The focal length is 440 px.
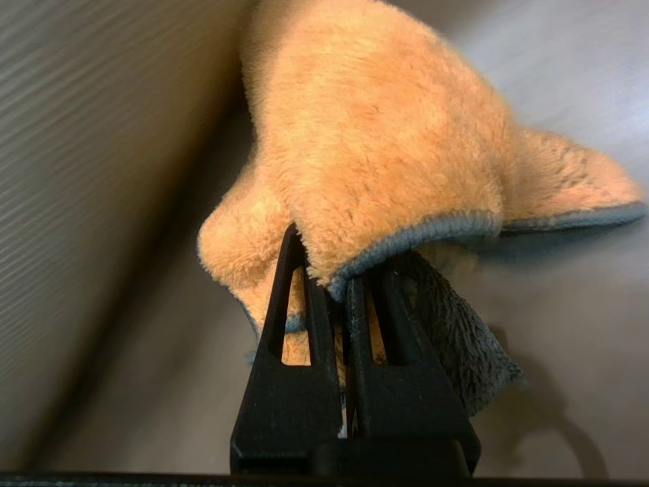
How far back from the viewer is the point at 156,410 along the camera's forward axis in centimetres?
26.8

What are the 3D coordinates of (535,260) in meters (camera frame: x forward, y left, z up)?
(0.177, -0.083, -0.007)

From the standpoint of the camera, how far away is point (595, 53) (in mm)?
164

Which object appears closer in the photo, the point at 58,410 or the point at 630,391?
the point at 630,391

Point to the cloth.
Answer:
(388, 141)

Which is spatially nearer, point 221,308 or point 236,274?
point 236,274

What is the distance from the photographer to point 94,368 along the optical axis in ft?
0.91

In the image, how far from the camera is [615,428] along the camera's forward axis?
172 mm

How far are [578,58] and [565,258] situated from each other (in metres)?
0.07

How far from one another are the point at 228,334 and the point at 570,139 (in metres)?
0.18

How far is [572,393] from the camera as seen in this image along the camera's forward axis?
0.582 ft

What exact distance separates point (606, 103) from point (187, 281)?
21.1 cm

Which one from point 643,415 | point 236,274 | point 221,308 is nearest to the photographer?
point 236,274

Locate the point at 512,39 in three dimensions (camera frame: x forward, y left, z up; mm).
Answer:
(173, -73, 79)

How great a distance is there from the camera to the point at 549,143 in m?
0.15

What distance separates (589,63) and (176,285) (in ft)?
0.72

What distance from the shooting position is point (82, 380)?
0.28 metres

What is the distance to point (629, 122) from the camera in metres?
0.16
